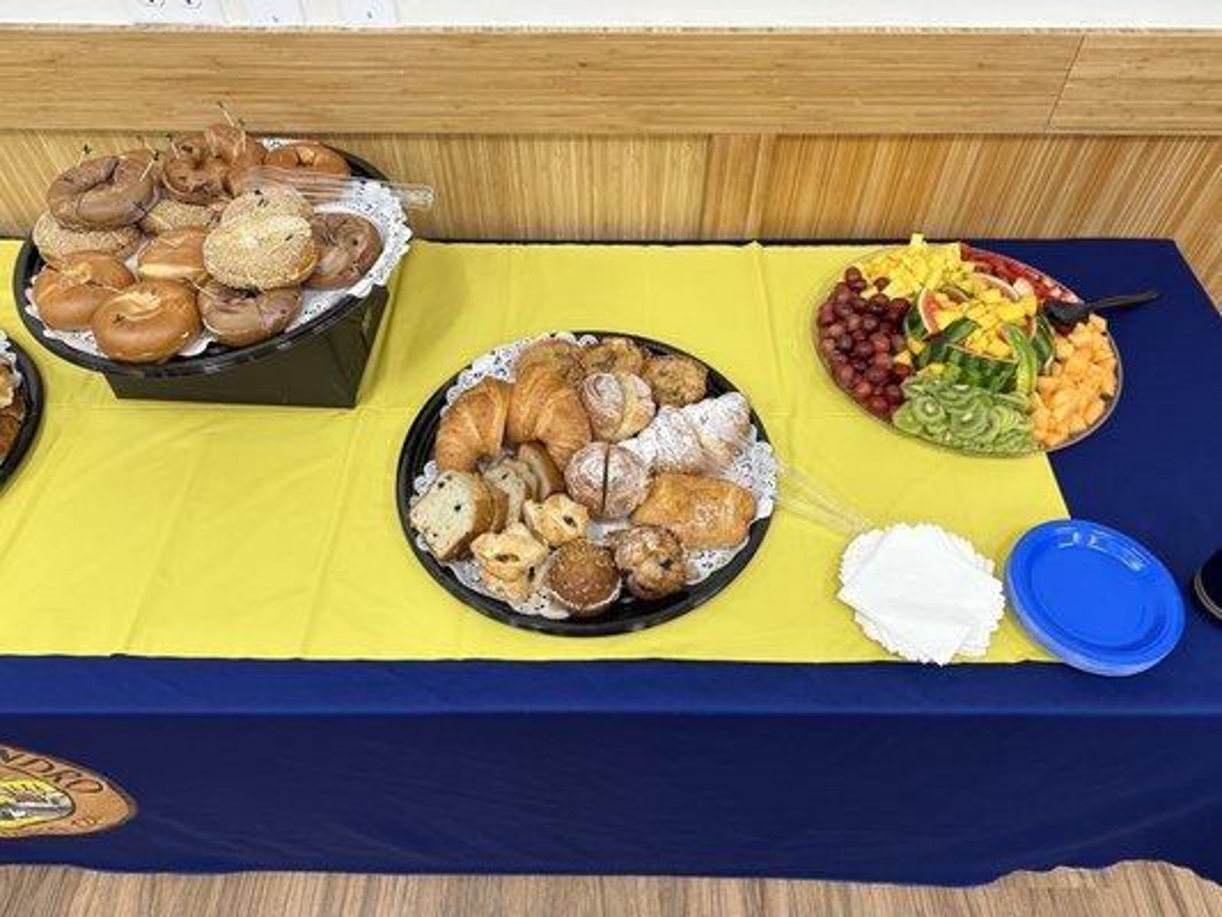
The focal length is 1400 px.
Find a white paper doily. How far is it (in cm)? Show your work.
Location: (315, 299)
Endpoints: (44, 335), (406, 221)
Apparent size = sqrt((406 - 44)**2 + (335 - 221)**2) = 380 px
Actual size ~ 42.2 cm
Depth = focal length * actual size / apparent size = 1400 * 42.2 / 380 = 155.5 cm
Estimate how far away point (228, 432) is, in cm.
157.5
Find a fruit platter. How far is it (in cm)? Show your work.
Location: (966, 349)
Endpoints: (819, 303), (1115, 397)
Apparent size = sqrt((1115 - 819)**2 + (397 - 303)**2) = 311 px
Actual size ~ 35.6 cm
Depth = focal length * actual size / apparent size = 1400 * 35.6 / 311 = 160.3 cm
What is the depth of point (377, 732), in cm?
139.6
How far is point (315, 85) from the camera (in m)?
1.681
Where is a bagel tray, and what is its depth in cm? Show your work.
Location: (225, 296)
Endpoints: (14, 269), (386, 292)
Apparent size = sqrt((386 - 14)**2 + (292 - 269)**2) = 373 px
Actual size ~ 39.0 cm
Depth = focal length * actual size / apparent size = 1400 * 39.0 / 373 = 146.4 cm
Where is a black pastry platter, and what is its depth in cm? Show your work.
Location: (574, 624)
Endpoints: (395, 491), (739, 569)
Apparent size = sqrt((739 - 395)**2 + (569 - 491)**2) = 353 px
Actual size ~ 35.6 cm
Depth = focal length * actual size / apparent size = 1400 * 35.6 / 353 = 141.2 cm
